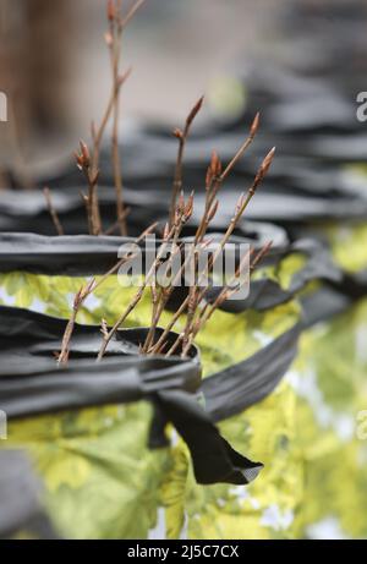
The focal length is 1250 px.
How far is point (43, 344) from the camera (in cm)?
76.9
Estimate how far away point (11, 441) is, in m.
0.679
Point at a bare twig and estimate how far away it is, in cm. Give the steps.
Position in the image: (87, 293)
Edges: (58, 361), (154, 223)
Size in pixels = √((154 − 58)² + (361 − 223)²) = 168 px
True size ≈ 10.1 cm
Distance from the camera = focal length × true size / size in pixels = 1250 × 10.1 / 168 = 75.1 cm
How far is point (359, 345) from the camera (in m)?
1.089
